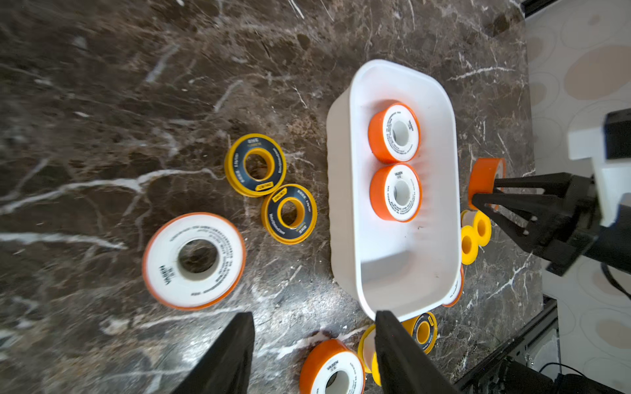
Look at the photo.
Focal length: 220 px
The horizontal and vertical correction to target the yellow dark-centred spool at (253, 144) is 6cm left and 4cm up.
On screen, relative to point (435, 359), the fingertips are higher.
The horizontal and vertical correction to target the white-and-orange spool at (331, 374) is 2cm right and 17cm down.
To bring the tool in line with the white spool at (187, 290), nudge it left.
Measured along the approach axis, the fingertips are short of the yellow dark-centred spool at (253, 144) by 14cm.
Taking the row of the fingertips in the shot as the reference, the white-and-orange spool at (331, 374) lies below it.
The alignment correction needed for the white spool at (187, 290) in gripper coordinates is 10cm left and 5cm down.
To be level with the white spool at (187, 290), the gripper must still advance 6cm.
